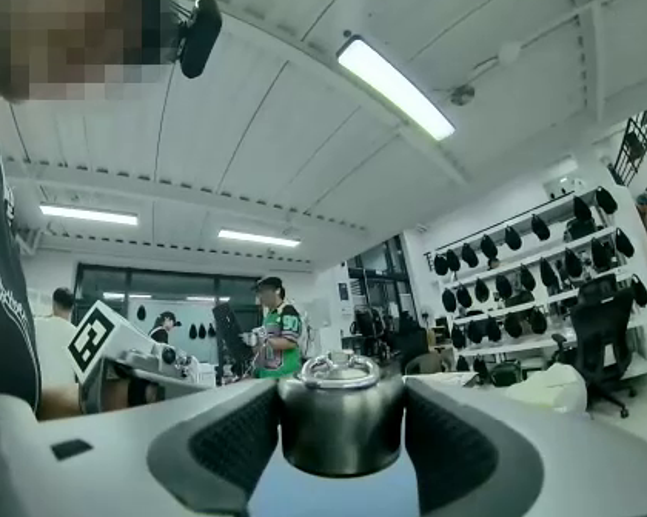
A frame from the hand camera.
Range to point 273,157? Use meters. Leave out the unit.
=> 2.3
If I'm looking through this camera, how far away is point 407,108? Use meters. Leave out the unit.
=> 1.5
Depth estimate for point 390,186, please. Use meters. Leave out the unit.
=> 3.0
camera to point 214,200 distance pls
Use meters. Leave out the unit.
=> 2.7
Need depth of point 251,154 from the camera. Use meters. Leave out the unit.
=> 2.2
